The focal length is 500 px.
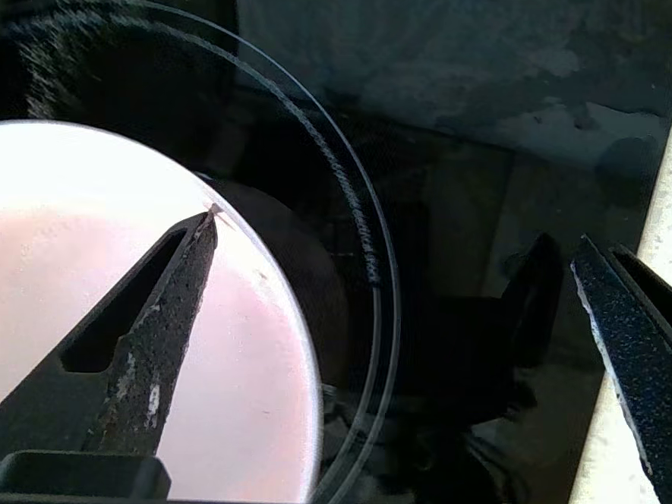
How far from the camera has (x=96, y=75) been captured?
156mm

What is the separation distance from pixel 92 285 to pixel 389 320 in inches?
3.76

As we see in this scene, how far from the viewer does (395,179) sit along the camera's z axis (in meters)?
0.151

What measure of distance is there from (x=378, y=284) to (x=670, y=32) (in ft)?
0.372

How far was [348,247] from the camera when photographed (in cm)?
15.3

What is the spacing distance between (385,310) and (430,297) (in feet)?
0.047

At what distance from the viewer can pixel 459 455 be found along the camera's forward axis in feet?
0.498

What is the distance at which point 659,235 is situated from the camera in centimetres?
14.5

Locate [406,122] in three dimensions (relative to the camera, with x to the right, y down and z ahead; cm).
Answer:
(2.2, -4.0, 15.1)

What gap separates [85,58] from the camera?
157 mm

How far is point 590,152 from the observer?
0.478 feet

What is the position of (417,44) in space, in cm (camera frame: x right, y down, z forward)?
(2.5, -6.3, 14.8)

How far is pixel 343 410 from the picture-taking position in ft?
0.507

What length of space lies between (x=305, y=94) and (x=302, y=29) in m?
0.019

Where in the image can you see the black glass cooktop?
[470, 89]
